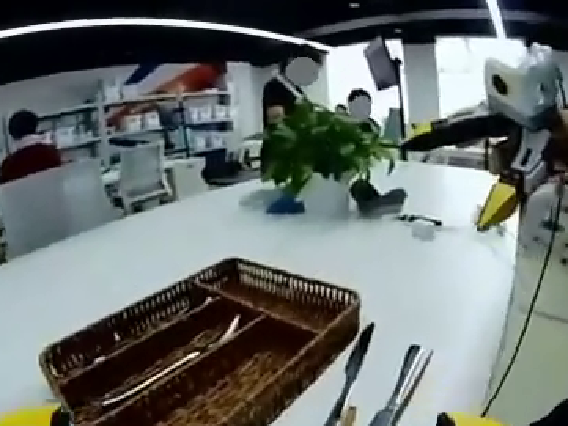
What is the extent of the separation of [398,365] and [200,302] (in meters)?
0.30

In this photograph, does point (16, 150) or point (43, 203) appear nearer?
point (43, 203)

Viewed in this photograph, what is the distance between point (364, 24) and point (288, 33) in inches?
44.36

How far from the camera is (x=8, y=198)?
2.981ft

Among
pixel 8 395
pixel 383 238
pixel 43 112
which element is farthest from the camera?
pixel 43 112

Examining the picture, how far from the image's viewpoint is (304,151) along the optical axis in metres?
0.83

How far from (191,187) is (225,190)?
1560 millimetres

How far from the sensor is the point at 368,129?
2.751 feet

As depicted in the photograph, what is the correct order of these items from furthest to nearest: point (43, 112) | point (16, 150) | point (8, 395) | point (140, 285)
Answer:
point (43, 112) > point (16, 150) > point (140, 285) > point (8, 395)

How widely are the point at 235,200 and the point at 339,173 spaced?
19.14 inches

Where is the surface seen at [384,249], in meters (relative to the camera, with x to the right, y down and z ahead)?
(0.213, 0.073, 0.677)

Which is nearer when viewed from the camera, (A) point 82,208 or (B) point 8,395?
(B) point 8,395

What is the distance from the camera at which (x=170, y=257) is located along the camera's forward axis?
2.359 feet

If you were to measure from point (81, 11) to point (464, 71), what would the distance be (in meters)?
4.85

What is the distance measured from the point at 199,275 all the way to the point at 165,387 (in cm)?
24.5

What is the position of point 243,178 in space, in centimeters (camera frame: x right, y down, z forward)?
(-25.6, -22.0, 209.0)

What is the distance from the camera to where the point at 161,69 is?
4.30 meters

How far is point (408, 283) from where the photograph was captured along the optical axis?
20.80 inches

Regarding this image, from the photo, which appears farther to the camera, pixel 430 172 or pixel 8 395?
pixel 430 172

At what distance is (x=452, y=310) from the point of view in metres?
0.43

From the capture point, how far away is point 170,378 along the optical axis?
28.5cm

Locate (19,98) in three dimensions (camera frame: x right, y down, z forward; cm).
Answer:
(-336.3, -165.2, 313.9)

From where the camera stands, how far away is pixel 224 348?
13.37 inches
